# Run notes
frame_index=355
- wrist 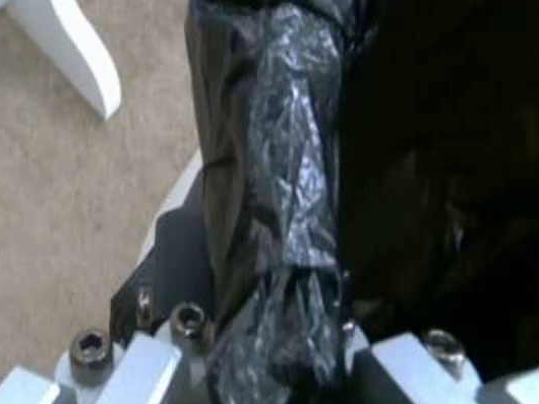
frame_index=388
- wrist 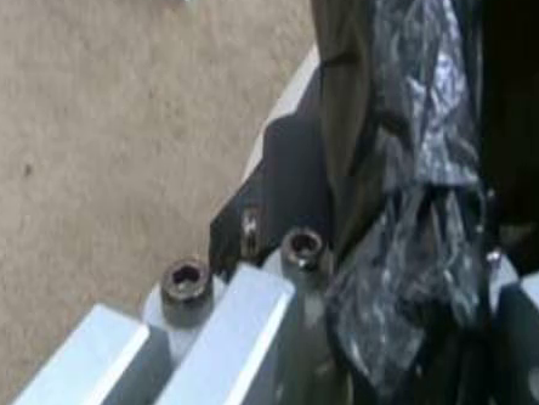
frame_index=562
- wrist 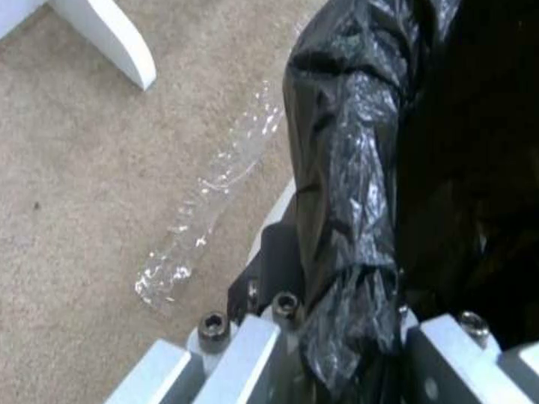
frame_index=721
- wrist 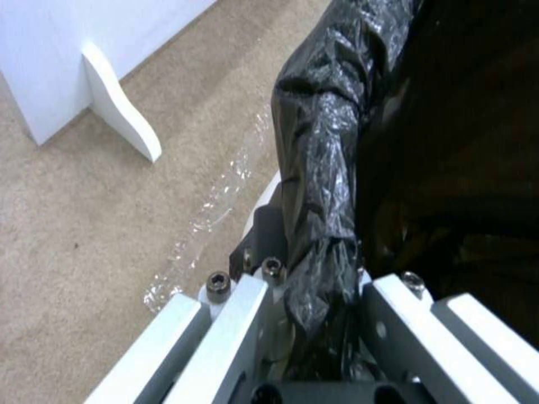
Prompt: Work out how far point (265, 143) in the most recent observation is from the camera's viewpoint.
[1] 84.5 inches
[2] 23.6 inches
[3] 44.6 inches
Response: [2] 23.6 inches

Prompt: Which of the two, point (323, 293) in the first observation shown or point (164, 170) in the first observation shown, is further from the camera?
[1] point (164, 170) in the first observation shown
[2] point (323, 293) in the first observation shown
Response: [1] point (164, 170) in the first observation shown

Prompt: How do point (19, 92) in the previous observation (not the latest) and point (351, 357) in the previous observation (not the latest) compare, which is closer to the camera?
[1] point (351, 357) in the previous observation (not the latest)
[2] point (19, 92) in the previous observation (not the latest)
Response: [1] point (351, 357) in the previous observation (not the latest)

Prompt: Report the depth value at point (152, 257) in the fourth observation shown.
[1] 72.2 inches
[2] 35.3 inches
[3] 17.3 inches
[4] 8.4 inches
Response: [3] 17.3 inches

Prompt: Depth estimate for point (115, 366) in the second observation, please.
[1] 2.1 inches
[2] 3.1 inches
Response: [2] 3.1 inches

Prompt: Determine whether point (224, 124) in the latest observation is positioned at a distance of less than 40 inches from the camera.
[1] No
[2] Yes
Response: [2] Yes

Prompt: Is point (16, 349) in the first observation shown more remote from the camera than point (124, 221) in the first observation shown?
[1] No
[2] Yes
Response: [1] No

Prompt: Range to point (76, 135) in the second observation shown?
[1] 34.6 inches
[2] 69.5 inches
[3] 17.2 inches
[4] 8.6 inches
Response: [3] 17.2 inches

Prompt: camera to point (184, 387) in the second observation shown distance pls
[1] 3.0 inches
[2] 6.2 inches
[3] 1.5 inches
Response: [1] 3.0 inches

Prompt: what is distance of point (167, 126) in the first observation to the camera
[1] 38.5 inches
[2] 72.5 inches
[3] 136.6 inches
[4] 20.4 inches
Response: [4] 20.4 inches

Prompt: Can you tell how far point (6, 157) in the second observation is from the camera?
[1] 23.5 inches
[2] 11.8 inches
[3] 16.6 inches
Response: [3] 16.6 inches

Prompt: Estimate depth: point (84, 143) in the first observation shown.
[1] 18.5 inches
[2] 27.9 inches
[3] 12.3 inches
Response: [1] 18.5 inches

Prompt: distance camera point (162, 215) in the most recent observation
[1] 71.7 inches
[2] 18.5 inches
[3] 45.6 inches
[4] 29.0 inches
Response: [2] 18.5 inches

